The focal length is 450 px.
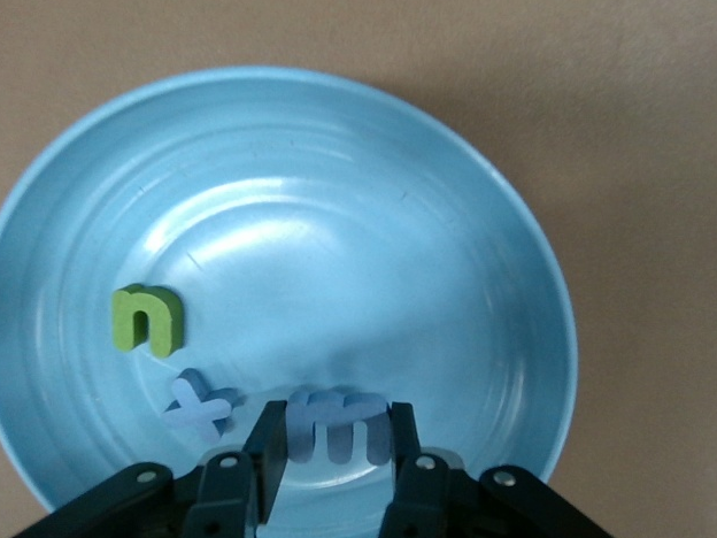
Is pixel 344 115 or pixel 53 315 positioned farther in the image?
pixel 53 315

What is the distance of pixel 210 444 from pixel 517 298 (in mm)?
129

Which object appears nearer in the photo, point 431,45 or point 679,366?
point 431,45

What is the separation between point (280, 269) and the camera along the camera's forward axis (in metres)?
0.161

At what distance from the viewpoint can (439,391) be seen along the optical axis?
0.553 ft

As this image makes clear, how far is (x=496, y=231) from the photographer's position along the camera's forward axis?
0.140 metres

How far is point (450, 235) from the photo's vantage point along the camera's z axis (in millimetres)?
151

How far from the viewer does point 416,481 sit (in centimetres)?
10.8

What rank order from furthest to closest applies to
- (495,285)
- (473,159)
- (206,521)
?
(495,285), (473,159), (206,521)

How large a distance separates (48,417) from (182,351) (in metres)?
0.055

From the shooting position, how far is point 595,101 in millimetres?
145

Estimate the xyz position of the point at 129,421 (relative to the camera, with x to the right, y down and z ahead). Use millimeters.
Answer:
(-91, 61, 177)

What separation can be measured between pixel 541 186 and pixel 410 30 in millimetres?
68

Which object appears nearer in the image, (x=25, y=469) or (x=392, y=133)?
(x=392, y=133)

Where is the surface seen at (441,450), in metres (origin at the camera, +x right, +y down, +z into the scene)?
(0.030, 0.066, 0.160)

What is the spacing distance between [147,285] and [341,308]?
2.82 inches

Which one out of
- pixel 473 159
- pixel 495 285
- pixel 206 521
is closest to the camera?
pixel 206 521

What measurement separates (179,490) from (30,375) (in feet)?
0.298

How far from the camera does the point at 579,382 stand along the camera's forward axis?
0.170 metres

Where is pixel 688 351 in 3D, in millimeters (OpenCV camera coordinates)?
(125, 31, 164)

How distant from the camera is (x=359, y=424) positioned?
16.9 cm

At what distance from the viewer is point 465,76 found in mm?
145
